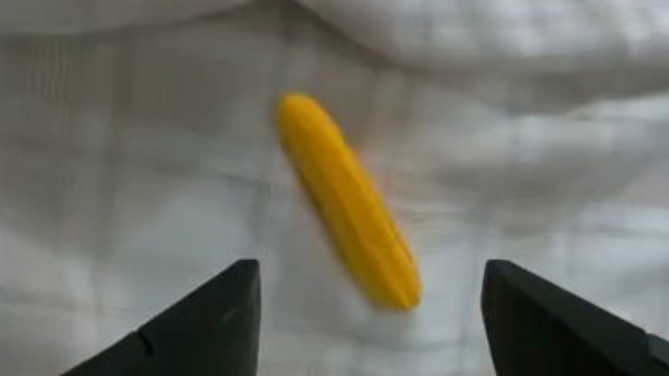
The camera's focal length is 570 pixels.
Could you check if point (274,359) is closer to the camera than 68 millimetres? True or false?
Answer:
False.
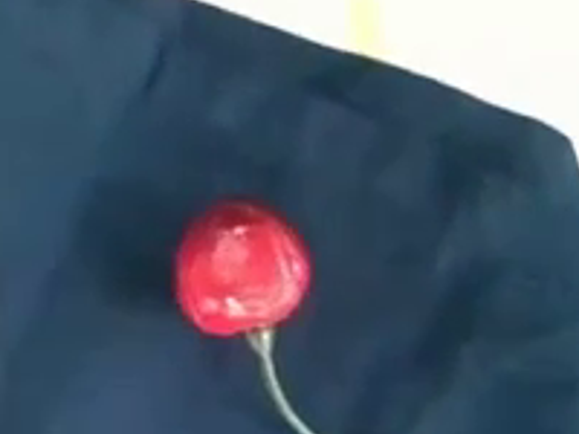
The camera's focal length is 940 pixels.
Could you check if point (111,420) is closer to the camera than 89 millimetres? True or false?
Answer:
False.
